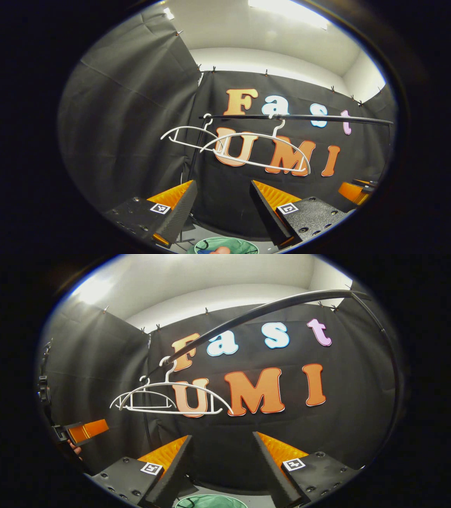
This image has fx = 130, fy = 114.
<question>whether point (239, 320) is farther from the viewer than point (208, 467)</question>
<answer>Nope.</answer>
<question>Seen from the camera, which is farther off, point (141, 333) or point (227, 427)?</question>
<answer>point (141, 333)</answer>
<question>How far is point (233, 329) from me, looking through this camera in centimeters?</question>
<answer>92.1</answer>
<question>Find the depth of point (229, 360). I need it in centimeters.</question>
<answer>85.8</answer>
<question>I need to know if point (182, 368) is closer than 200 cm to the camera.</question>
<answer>Yep.</answer>
